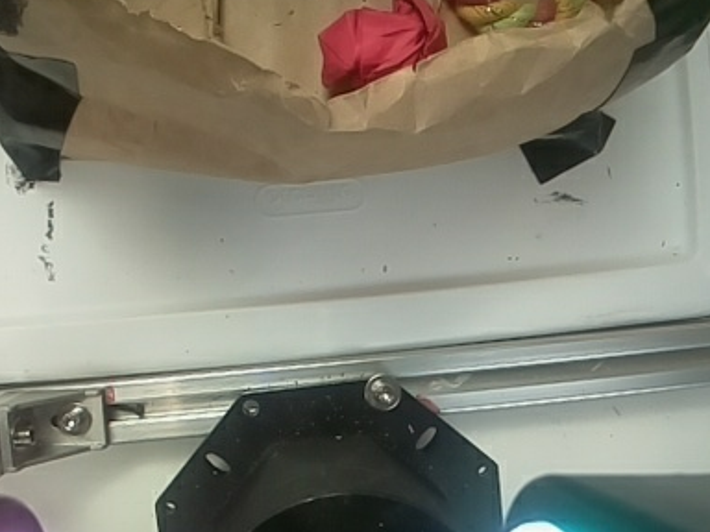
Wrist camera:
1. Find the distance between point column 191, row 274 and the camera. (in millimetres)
~264 mm
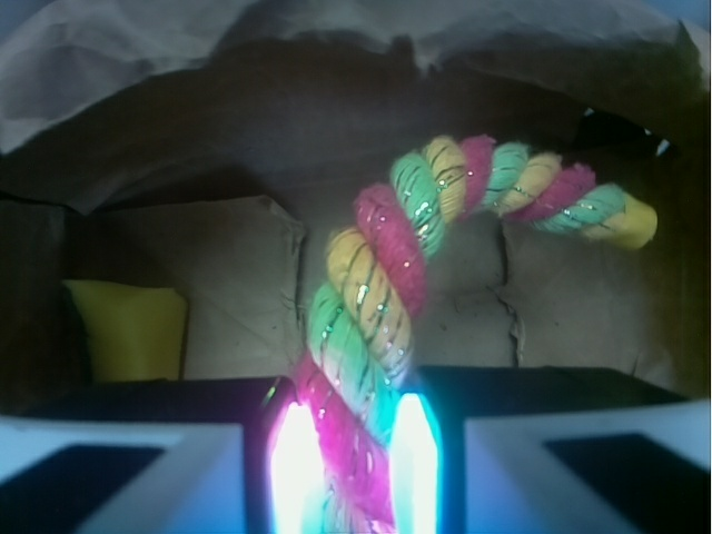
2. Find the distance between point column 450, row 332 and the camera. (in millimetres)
~174 mm
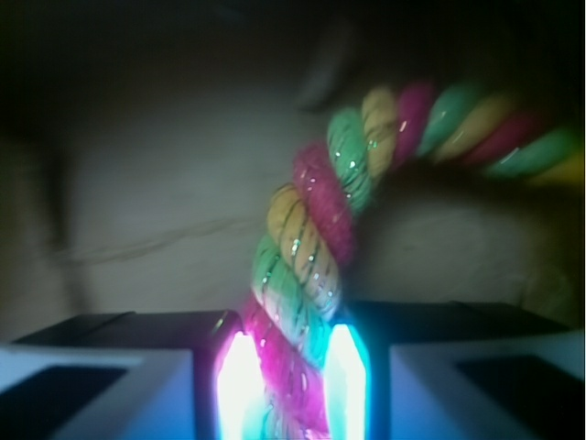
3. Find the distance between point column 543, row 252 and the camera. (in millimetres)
~98 mm
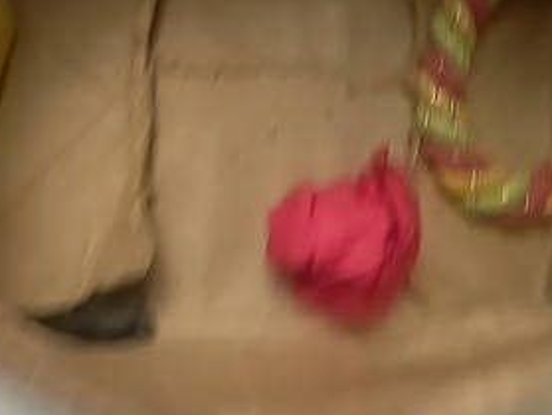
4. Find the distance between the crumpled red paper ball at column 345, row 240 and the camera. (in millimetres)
~219 mm
